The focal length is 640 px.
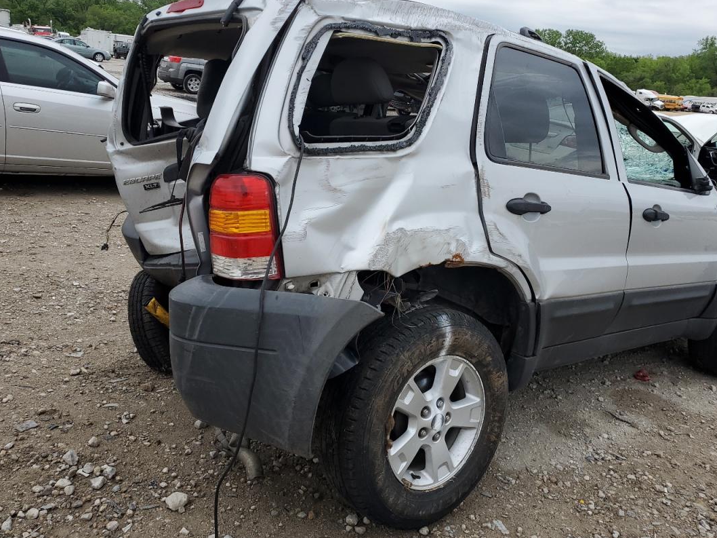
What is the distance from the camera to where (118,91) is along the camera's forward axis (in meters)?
3.18

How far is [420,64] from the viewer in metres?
3.15

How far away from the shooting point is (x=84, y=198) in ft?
24.0

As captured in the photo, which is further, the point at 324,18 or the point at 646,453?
the point at 646,453

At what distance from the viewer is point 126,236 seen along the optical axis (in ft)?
10.1

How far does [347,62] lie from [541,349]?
1482 millimetres

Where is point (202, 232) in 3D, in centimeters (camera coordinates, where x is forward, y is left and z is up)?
(217, 53, 13)

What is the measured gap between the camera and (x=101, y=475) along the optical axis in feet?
8.84

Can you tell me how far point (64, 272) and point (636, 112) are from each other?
4213 millimetres

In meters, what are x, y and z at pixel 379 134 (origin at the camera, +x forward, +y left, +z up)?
(2.64, -0.09, 0.56)

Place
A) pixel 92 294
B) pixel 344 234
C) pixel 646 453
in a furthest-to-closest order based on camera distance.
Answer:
pixel 92 294
pixel 646 453
pixel 344 234

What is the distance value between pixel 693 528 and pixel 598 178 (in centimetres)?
151

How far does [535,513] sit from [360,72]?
75.5 inches

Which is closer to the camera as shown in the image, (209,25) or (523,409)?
(209,25)

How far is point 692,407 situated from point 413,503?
7.10 feet

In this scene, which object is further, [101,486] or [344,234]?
[101,486]

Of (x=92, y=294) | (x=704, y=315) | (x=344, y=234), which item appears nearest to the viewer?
(x=344, y=234)

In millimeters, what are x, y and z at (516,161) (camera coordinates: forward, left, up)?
(2576, -644, 436)

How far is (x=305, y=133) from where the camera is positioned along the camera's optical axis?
2181 millimetres

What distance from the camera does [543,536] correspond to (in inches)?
98.5

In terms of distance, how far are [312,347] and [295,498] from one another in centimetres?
93

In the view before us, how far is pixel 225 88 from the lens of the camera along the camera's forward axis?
6.83ft

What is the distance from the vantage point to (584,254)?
2858 millimetres
